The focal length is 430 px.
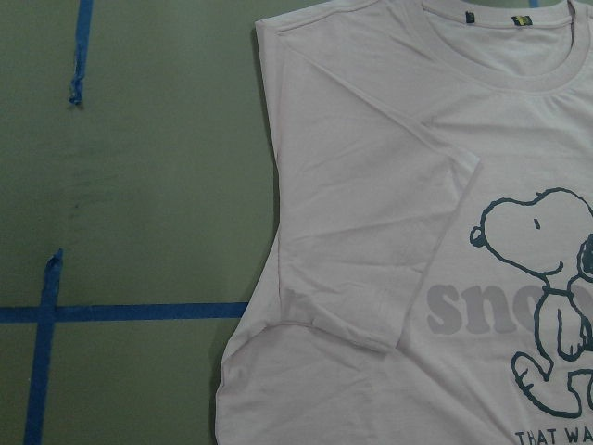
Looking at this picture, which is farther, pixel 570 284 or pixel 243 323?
pixel 570 284

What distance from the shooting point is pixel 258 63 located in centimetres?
34.6

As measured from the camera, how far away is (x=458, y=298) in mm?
317

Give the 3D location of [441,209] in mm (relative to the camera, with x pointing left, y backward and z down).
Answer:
(-113, -336, -12)

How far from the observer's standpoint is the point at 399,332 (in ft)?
0.995

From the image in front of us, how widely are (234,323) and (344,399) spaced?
8.8 cm

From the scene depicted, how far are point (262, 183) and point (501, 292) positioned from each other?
0.197 meters

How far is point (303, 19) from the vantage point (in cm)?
36.5

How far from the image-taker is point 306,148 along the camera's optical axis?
33.2 centimetres

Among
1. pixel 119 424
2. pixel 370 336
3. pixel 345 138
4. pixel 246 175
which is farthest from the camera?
pixel 345 138

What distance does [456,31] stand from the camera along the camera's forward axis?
388 mm

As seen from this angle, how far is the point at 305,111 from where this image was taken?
1.117ft

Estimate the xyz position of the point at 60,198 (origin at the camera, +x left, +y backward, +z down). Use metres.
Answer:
(0.160, -0.292, -0.018)

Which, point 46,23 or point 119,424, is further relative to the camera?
point 46,23

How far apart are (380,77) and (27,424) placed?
0.350 metres

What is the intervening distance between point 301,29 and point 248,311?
0.236 meters

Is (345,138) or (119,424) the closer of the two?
(119,424)

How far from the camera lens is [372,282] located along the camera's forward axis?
310 mm

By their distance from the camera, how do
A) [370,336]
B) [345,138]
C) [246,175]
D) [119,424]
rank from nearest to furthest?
[119,424]
[370,336]
[246,175]
[345,138]

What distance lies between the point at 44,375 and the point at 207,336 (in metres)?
0.099

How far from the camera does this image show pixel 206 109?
32.8cm

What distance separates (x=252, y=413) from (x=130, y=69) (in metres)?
0.262

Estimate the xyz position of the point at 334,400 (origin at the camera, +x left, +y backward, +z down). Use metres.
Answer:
(-0.025, -0.282, 0.115)
